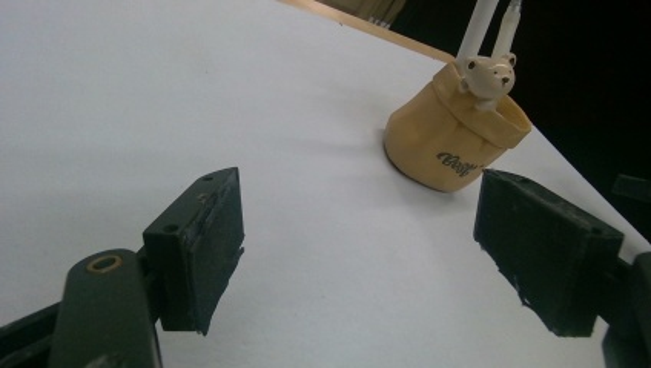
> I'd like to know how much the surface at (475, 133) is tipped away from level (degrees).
89 degrees
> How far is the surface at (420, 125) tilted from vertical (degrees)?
9 degrees
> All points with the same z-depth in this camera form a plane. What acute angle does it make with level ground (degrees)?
52 degrees
